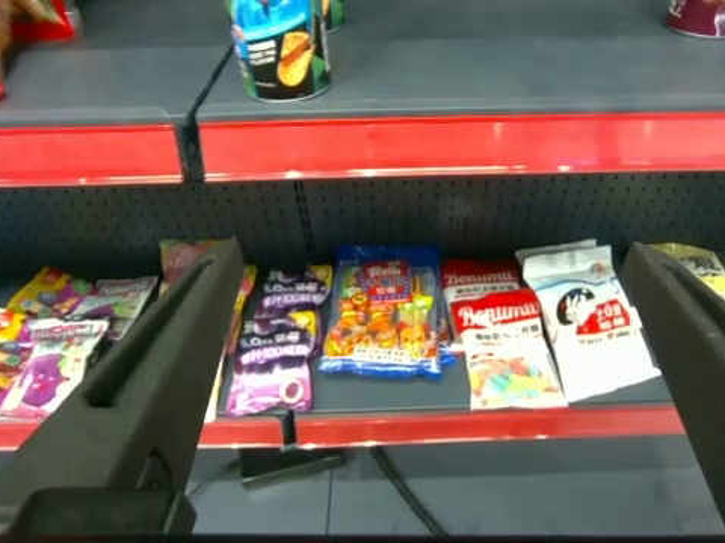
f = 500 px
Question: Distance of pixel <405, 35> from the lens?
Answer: As far as I can tell, pixel <405, 35> is 45.5 cm from the camera.

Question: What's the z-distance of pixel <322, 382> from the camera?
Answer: The estimated depth of pixel <322, 382> from the camera is 65.8 cm.

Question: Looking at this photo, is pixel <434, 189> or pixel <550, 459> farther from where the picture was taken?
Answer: Comparing pixel <434, 189> with pixel <550, 459>, the object at greater depth is pixel <550, 459>.

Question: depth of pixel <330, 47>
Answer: The range from the camera to pixel <330, 47> is 44.1 cm.

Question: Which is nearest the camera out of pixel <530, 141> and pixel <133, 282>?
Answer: Of pixel <530, 141> and pixel <133, 282>, nearest the camera position is pixel <530, 141>.

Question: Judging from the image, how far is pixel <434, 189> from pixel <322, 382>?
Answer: Going straight from pixel <434, 189> to pixel <322, 382> covers 32.3 cm.

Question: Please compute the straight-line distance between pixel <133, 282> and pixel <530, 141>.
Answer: Measured in 3D, the distance from pixel <133, 282> to pixel <530, 141> is 70.1 cm.

